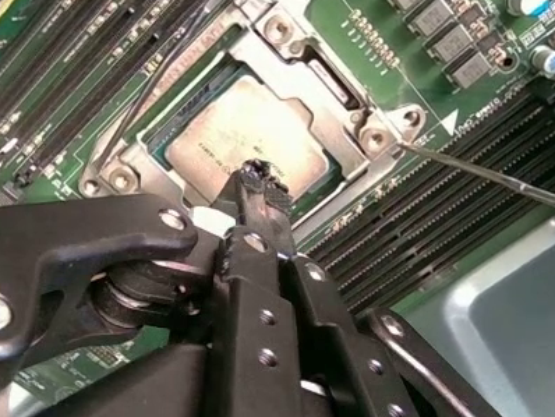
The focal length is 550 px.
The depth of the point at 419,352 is 0.115 meters.
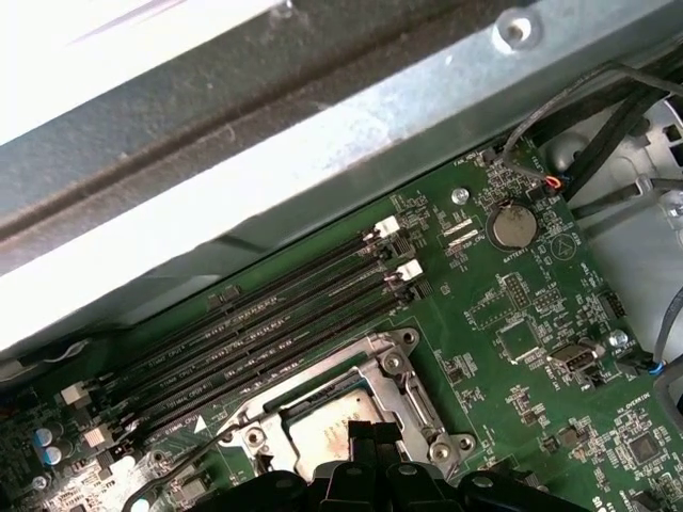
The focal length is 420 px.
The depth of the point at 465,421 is 0.195 meters.
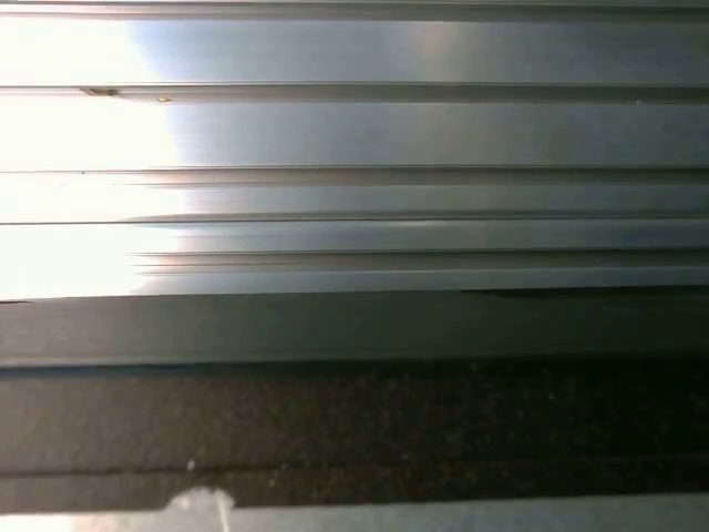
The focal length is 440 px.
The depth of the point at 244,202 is 0.231 meters.
